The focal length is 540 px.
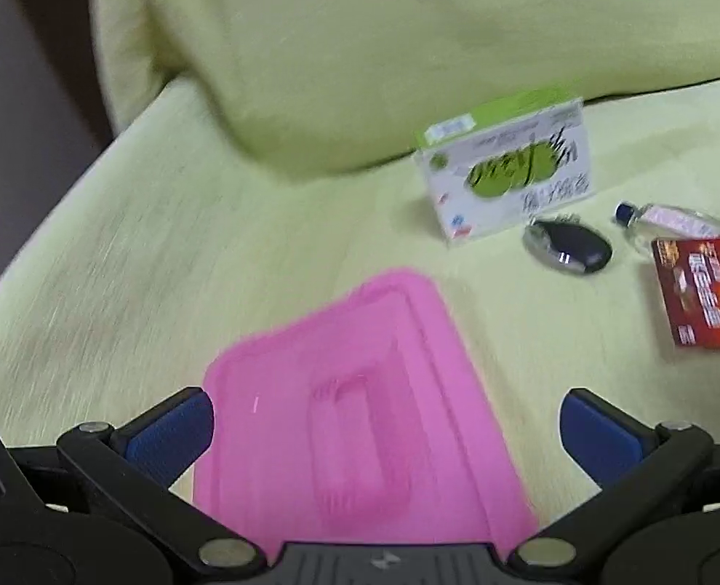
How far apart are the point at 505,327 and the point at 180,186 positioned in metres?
0.311

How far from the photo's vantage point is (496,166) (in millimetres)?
359

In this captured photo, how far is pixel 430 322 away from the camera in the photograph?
321 millimetres

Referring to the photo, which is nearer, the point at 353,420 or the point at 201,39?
the point at 353,420

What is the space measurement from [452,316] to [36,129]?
1.852 m

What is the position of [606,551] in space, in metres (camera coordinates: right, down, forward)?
(0.032, 0.034, 0.060)

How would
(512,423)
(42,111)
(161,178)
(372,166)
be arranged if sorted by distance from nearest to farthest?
(512,423) → (161,178) → (372,166) → (42,111)

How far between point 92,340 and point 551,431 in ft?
0.889

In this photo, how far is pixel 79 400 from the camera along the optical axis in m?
0.281

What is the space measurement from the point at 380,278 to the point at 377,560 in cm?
30.9

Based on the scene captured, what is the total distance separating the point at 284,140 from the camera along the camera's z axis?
552mm

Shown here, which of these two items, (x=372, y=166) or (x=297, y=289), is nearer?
(x=297, y=289)

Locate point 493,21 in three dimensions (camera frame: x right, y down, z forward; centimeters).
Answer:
(11.8, -24.2, 43.1)

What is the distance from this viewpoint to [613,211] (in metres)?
0.351

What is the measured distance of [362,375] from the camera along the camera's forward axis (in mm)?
319

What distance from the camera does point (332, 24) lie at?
17.90 inches

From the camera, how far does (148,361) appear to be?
0.346m

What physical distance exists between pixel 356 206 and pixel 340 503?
311 mm

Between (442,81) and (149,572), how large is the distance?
0.490 meters

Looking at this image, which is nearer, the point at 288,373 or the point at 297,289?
the point at 288,373

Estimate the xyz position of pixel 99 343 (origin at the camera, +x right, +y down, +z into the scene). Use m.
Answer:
(-0.165, 0.033, 0.315)

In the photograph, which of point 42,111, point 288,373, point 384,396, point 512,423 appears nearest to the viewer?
point 512,423

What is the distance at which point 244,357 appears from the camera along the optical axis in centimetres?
37.6
